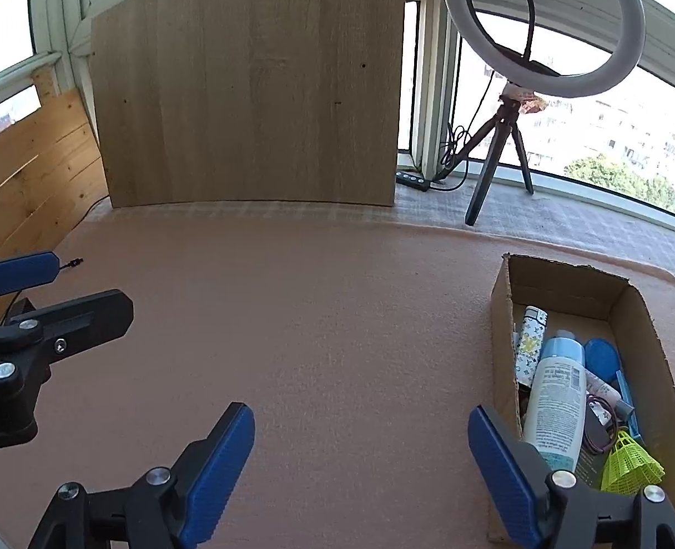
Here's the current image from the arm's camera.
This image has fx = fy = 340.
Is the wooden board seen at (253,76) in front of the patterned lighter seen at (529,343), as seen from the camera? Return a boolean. false
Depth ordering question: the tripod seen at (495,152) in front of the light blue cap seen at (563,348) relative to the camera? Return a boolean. false
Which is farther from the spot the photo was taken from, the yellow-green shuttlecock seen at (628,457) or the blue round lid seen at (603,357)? the blue round lid
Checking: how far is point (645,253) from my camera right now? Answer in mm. 423 millimetres
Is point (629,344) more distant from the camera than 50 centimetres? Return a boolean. false
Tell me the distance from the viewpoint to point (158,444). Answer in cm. 24.6 centimetres
